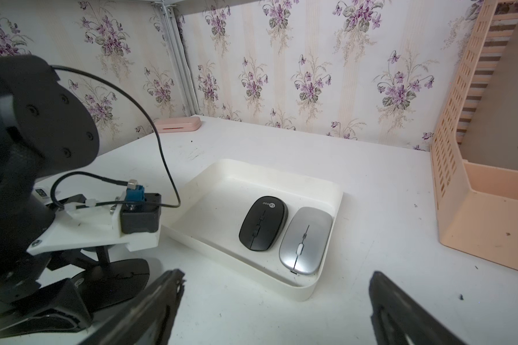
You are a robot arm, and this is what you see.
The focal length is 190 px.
remaining stroke from the fingertips to the slim dark mouse located at column 264, row 222: 16.8 centimetres
forward distance from fingertips along the tool axis to the silver mouse located at column 306, row 235: 14.6 centimetres
hand lateral shift for the slim dark mouse located at column 264, row 222: 0.8 centimetres left
